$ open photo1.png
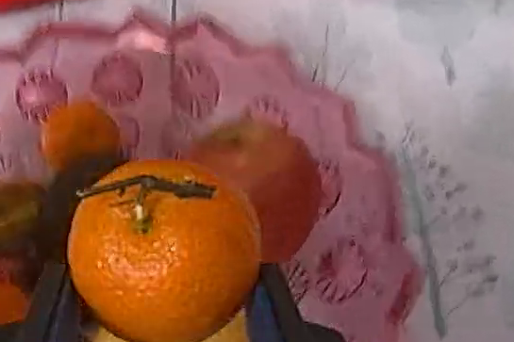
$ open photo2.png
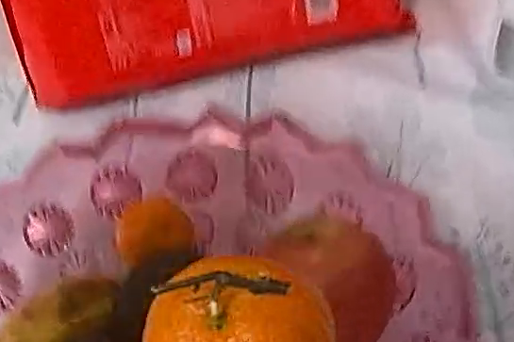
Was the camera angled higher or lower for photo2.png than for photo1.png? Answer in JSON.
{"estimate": "higher"}
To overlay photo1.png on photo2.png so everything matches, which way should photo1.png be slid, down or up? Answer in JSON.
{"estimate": "down"}
